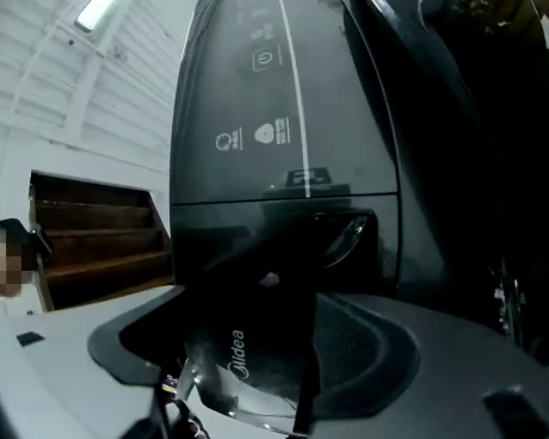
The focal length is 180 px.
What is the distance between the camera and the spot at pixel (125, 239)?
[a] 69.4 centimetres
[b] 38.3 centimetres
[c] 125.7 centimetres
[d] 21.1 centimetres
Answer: [c]
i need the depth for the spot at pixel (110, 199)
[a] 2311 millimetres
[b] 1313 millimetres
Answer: [b]
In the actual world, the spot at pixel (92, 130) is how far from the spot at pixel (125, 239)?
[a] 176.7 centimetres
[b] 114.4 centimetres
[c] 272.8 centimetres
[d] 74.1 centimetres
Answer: [b]
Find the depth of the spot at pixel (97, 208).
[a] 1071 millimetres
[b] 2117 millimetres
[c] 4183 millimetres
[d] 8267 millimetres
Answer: [a]
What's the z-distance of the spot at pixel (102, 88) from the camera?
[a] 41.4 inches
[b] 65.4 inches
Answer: [a]
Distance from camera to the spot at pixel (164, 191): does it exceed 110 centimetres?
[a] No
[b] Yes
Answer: [b]
